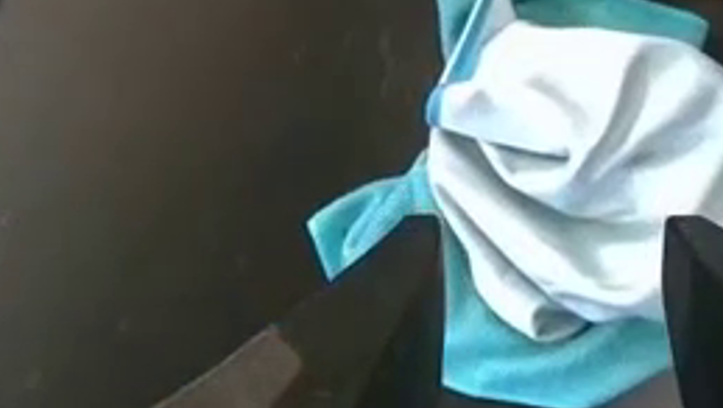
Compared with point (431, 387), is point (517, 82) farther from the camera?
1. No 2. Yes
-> 2
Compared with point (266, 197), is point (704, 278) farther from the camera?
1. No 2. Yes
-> 1
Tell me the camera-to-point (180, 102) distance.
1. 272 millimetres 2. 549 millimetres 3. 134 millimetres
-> 2
